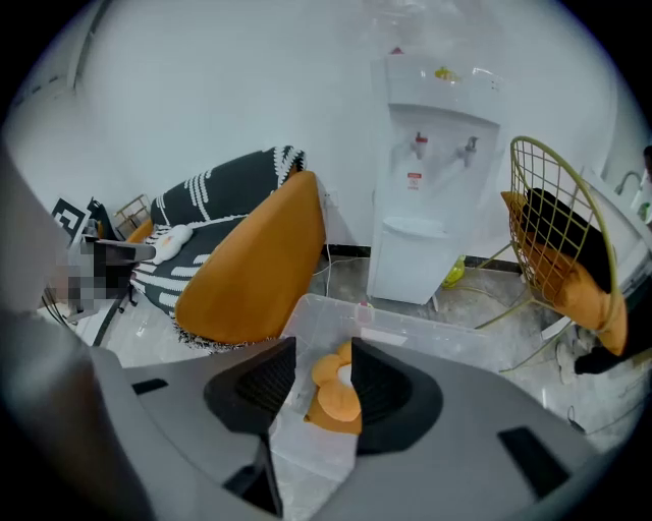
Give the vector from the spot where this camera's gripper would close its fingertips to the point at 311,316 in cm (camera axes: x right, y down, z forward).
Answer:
(-3.8, 12.5, 40.1)

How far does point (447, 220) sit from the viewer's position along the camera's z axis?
13.67 inches

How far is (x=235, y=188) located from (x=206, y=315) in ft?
2.136

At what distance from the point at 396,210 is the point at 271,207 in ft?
1.119

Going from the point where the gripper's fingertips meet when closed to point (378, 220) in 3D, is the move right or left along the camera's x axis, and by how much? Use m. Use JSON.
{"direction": "right", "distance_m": 0.160}

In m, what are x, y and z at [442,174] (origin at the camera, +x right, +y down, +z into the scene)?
(0.278, -0.213, 0.279)

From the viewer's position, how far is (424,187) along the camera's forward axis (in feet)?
1.061

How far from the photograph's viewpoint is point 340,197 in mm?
666

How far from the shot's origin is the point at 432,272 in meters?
0.482

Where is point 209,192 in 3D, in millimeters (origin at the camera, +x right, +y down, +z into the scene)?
(-626, -392, 679)

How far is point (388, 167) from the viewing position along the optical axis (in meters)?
0.305

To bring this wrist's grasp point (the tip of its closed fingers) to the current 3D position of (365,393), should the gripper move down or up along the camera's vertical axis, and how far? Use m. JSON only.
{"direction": "down", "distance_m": 0.025}

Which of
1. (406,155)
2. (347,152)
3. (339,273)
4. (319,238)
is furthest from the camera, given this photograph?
(339,273)

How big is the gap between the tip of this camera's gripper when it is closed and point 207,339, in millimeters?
260

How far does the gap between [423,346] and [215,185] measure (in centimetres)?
112.4

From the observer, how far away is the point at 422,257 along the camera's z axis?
453mm

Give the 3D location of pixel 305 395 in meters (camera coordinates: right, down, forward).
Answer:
(-0.074, 0.503, 0.485)

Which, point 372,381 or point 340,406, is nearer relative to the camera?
point 372,381

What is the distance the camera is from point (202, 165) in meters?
0.644

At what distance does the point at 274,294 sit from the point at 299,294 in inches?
6.67

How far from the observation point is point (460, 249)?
37.9cm

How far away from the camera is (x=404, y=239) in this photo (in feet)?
1.394

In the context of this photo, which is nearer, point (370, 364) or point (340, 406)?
point (370, 364)

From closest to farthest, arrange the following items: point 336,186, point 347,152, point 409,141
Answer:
point 409,141, point 347,152, point 336,186

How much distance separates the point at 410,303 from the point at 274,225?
0.688 meters

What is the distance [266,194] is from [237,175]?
0.597 feet

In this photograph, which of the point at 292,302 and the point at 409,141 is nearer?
the point at 409,141
